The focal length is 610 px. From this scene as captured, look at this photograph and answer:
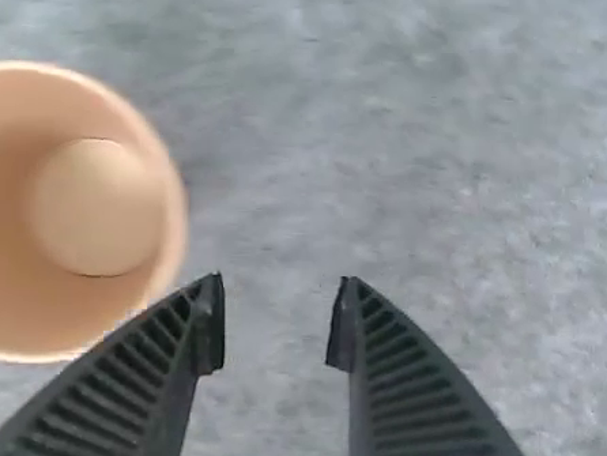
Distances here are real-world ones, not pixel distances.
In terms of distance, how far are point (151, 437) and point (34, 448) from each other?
0.016m

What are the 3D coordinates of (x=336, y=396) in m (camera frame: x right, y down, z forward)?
(0.013, 0.067, 0.249)

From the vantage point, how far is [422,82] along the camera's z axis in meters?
0.250

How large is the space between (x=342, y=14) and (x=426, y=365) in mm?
177

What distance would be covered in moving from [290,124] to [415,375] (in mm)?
156

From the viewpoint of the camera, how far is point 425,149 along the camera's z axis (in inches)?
9.87

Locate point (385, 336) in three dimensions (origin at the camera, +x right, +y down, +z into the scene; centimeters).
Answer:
(1.5, 2.0, 11.4)

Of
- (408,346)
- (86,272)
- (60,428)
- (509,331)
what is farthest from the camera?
(509,331)

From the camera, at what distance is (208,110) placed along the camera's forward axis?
23.9 cm

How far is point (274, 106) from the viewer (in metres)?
0.242

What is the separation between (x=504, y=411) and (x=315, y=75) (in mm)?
156

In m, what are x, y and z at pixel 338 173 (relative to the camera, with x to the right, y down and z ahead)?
(0.014, -0.022, 0.246)

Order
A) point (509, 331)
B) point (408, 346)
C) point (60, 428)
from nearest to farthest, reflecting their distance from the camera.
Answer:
point (60, 428) → point (408, 346) → point (509, 331)

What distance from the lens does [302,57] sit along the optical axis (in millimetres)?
243

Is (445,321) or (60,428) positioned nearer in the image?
(60,428)

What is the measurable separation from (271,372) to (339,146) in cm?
9.4

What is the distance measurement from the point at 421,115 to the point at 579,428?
0.472 ft

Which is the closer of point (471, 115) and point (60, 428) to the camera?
point (60, 428)

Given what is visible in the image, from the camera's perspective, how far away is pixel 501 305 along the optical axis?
0.843 feet

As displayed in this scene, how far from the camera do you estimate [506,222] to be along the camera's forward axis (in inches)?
10.08

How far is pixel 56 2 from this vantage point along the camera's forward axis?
231mm

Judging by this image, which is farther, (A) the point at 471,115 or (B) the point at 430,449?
(A) the point at 471,115

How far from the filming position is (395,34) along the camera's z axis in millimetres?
248
